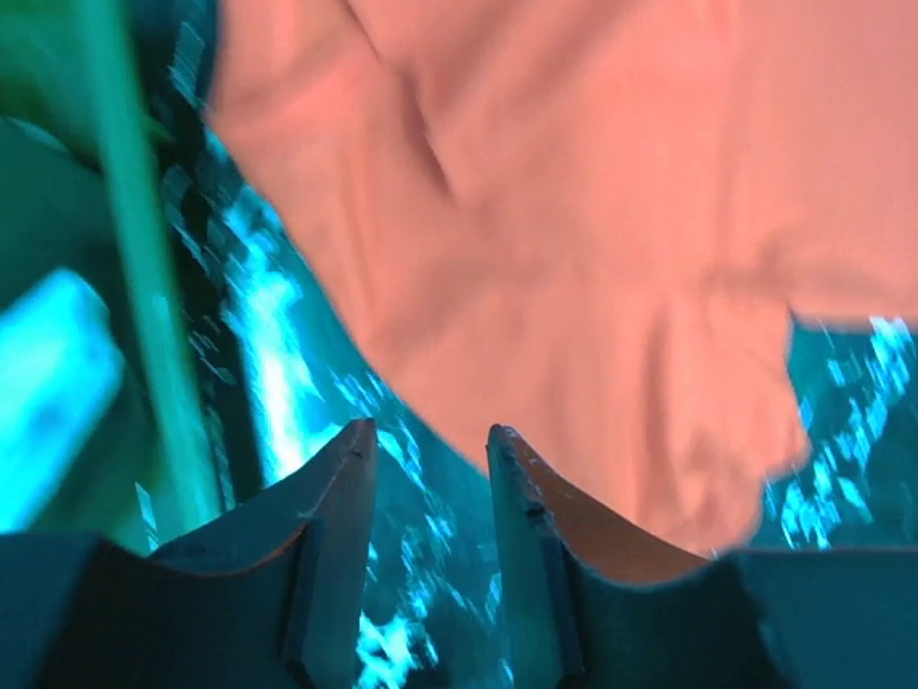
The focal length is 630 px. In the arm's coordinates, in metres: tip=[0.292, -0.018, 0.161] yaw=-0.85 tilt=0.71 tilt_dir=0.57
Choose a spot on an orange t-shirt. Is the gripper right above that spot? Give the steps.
Orange t-shirt: pixel (564, 187)
Spot straight below the gripper: (396, 345)
Offset right in the image ≈ 0.078 m
Offset up in the image ≈ 0.072 m
Image right, in the arm's axes = (cos(yaw), sin(yaw)) = (cos(-0.85), sin(-0.85)) = (0.660, -0.751)
Image up, in the arm's axes = (-sin(yaw), cos(yaw)) = (0.751, 0.660)
Move = offset right · image right + offset up · image up = 0.078 · (0.660, -0.751) + 0.072 · (0.751, 0.660) = (0.106, -0.011) m
Goal = tip + move = (0.292, -0.018) + (0.106, -0.011) = (0.398, -0.029) m
Length of the move = √(0.106² + (-0.011)²) = 0.107 m
Lined up (within 0.02 m)? 0.107 ≥ 0.02, so no
